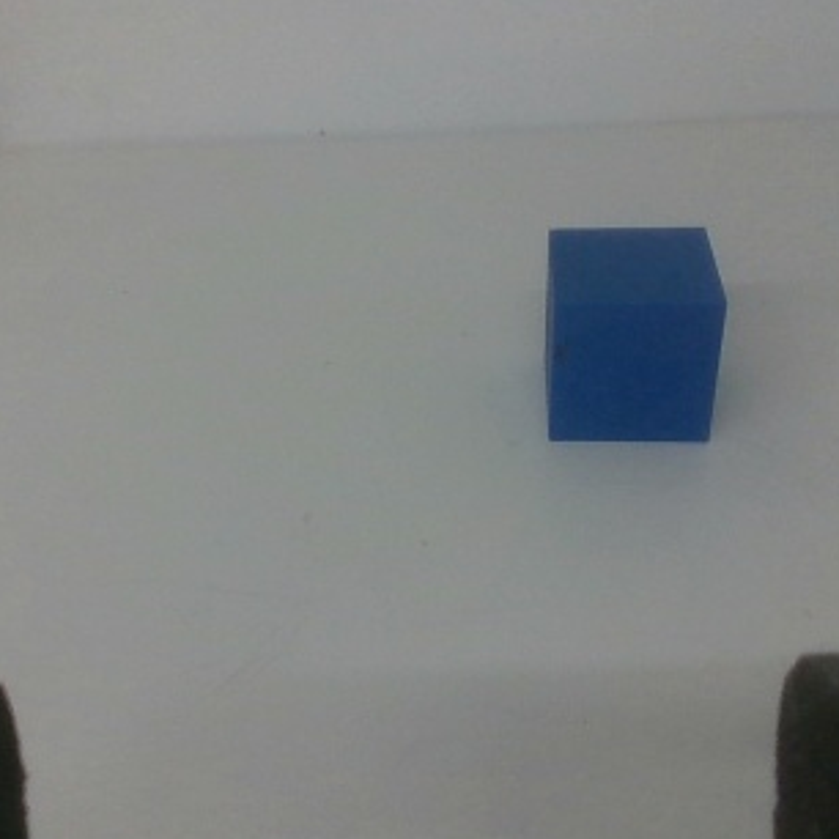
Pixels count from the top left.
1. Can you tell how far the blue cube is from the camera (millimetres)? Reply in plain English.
The picture puts the blue cube at a depth of 355 mm.
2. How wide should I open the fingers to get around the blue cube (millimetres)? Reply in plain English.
The blue cube is roughly 49 mm across.
